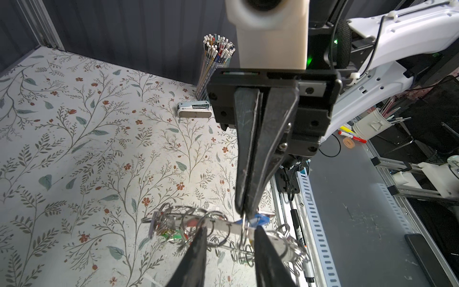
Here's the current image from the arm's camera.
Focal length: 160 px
1. what's the side-to-side gap from the fingers to the floral table covering
Report lengths in inches. Reply in plain English.
11.4 in left, roughly.
2. In the direction the fingers point, how far is the floral table covering ahead of the jaws? Report lengths in inches. Reply in plain English.
Around 10.1 in to go.
